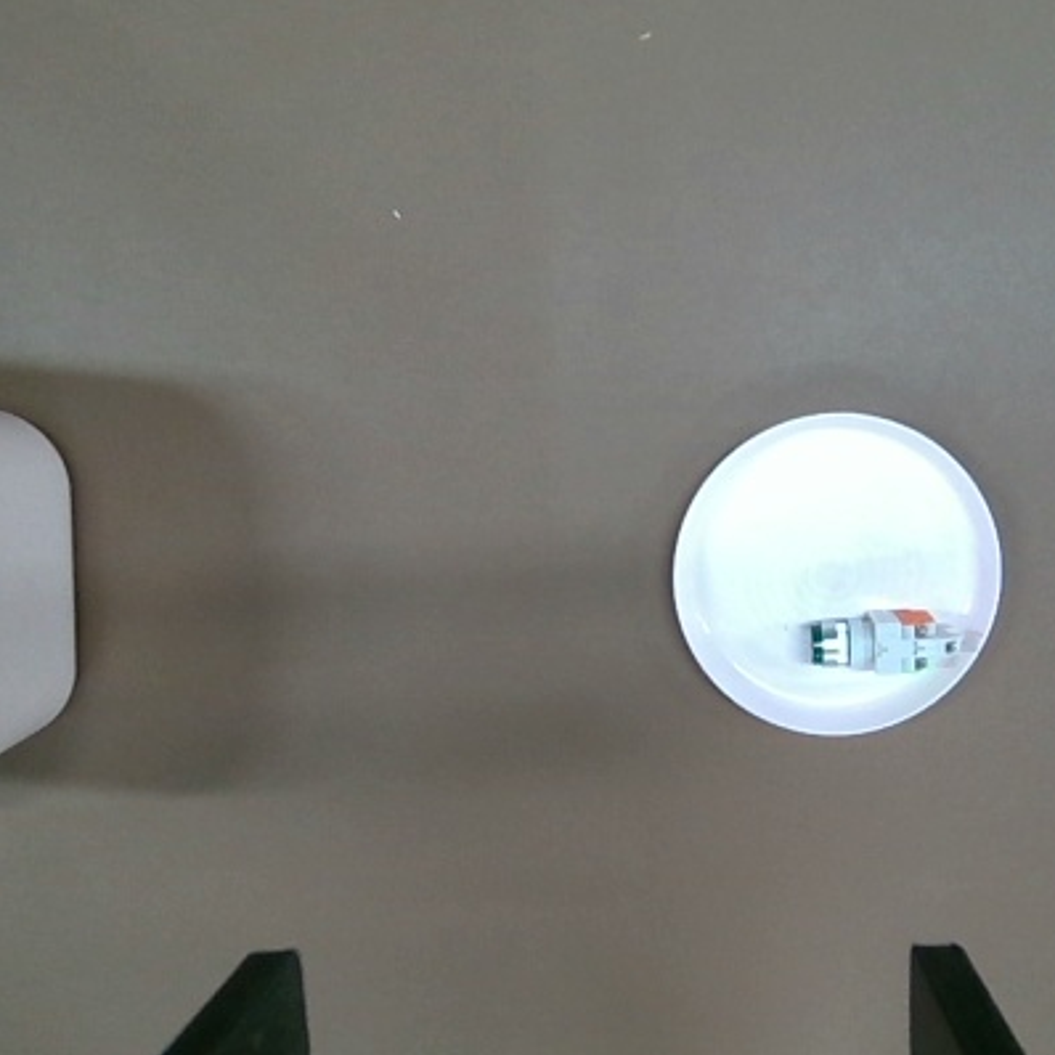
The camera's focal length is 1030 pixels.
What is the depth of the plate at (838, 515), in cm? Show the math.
True span ≈ 18.4 cm
Opposite edges: (674, 575), (1000, 575)
Apparent span = 1000 − 674 = 326 px
Distance from the camera = focal length × true span / apparent span = 1030 × 18.4 / 326 = 58.1 cm
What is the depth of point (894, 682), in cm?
59.1
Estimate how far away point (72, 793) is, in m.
0.64
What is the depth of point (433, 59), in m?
0.56
